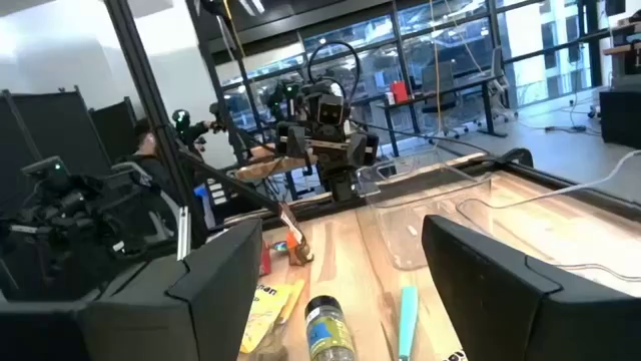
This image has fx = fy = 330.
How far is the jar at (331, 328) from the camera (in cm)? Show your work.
Actual size ≈ 4.3 cm
Edges: (305, 332), (347, 326)
Apparent size = √((347 − 305)² + (332 − 326)²) = 42 px
Distance = focal length × actual size / apparent size = 330 × 4.3 / 42 = 33.8 cm
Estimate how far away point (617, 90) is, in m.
2.903
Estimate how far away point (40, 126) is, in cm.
252.5
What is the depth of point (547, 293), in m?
0.062
